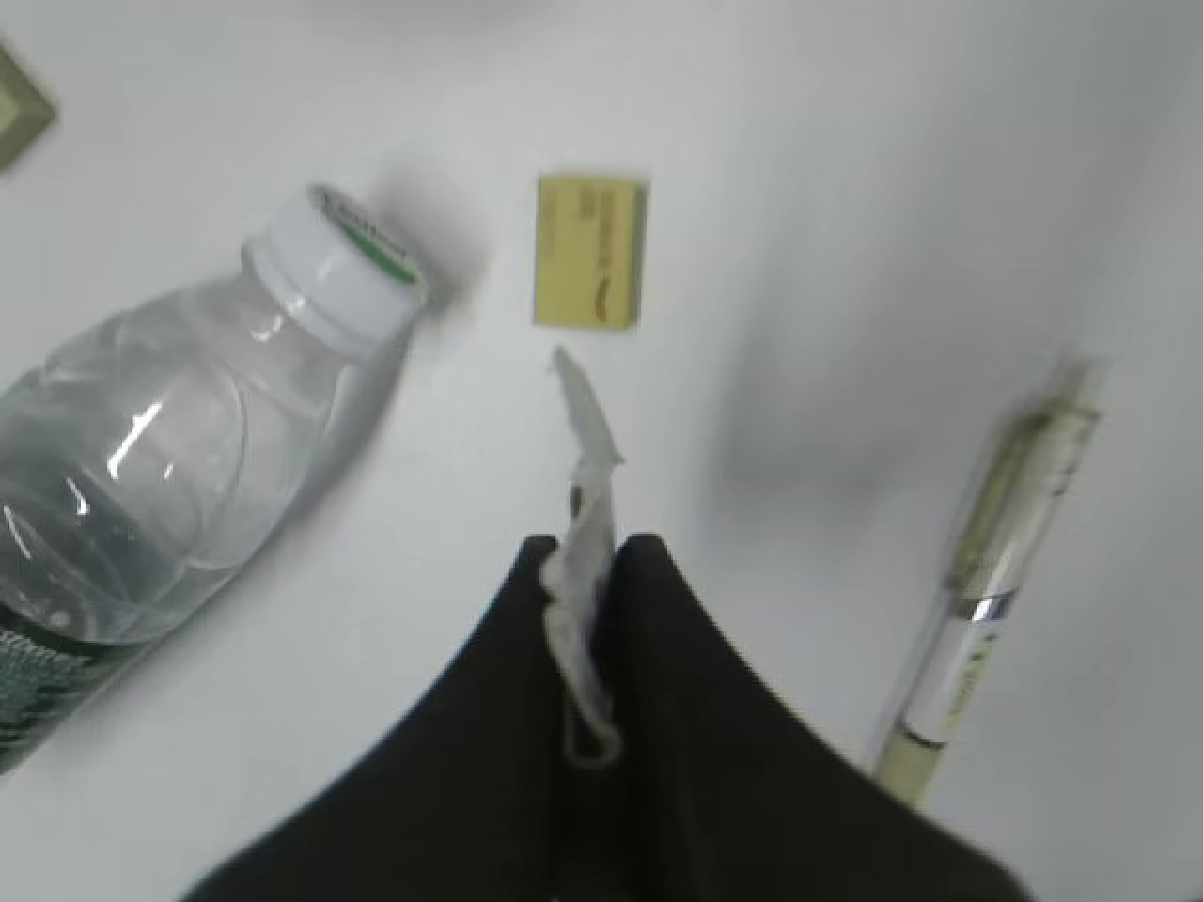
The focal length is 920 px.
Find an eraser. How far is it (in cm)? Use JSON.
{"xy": [591, 217], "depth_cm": 19.2}
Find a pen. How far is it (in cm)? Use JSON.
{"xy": [1038, 455], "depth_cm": 20.2}
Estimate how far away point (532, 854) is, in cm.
6.0
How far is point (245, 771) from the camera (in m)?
0.246
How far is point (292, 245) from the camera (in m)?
0.172
